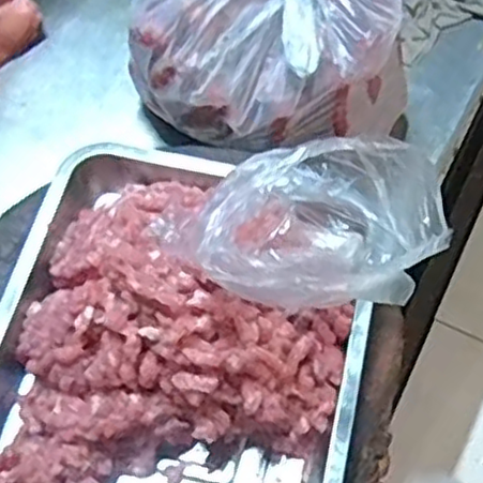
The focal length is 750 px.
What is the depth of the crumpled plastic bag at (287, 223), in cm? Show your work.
Edge pixels: (159, 233), (444, 217)
Physical span ≈ 18.5 cm
Span in pixels = √((444 − 159)² + (233 − 217)²) = 285 px
Distance from the camera = focal length × physical span / span in pixels = 750 × 18.5 / 285 = 48.7 cm
